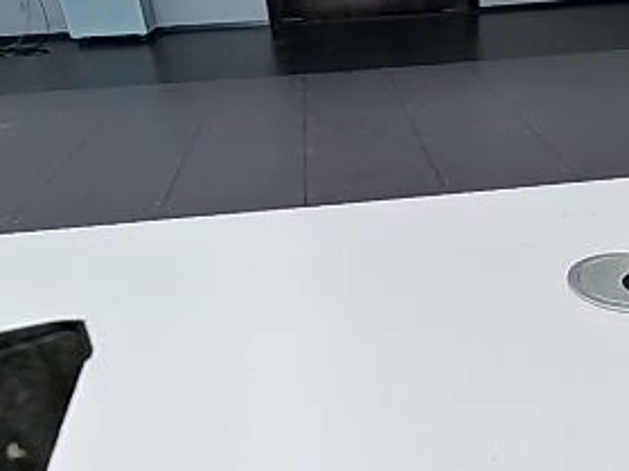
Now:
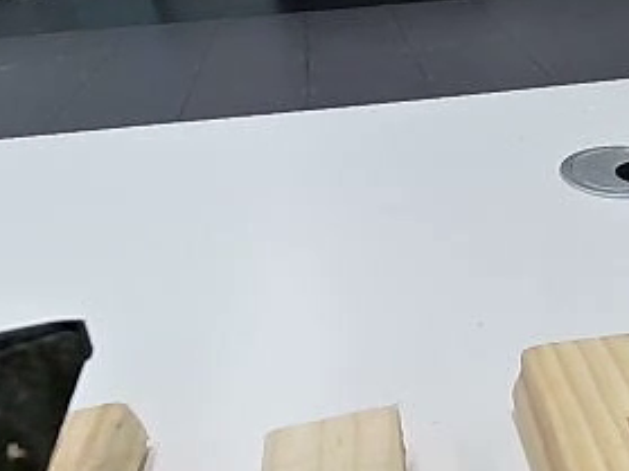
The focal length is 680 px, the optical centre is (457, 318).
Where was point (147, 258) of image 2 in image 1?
[153, 373]
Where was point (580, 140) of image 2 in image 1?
[585, 246]
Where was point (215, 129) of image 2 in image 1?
[221, 226]
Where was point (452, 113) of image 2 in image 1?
[457, 211]
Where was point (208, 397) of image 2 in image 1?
out of view
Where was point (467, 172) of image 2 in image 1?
[475, 278]
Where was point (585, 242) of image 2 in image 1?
[595, 360]
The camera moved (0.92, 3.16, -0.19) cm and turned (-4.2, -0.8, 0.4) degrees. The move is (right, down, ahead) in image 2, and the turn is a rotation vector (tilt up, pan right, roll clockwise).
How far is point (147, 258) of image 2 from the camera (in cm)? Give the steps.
Match in image 1: (153, 373)
Lens distortion: small
Without the rotation = (153, 373) rotated by (4.2, 0.8, -0.4) degrees = (166, 325)
Shift in y = 325 - 258 = 67 px
Pixels from centre = 325 - 318 = 7 px
Depth = (focal length * move down - pixels from centre * move ahead) / shift = (680 * 3.16 - 7 * (-0.19)) / 67 = (2148.8 - (-1.33)) / 67 = 2150.13 / 67 = 32.1 cm
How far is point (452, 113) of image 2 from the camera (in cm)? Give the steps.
Match in image 1: (457, 211)
Lens distortion: small
Without the rotation = (457, 211) rotated by (4.2, 0.8, -0.4) degrees = (466, 159)
Shift in y = 159 - 113 = 46 px
Pixels from centre = 159 - 318 = -159 px
Depth = (focal length * move down - pixels from centre * move ahead) / shift = (680 * 3.16 - (-159) * (-0.19)) / 46 = (2148.8 - 30.21) / 46 = 2118.59 / 46 = 46.1 cm
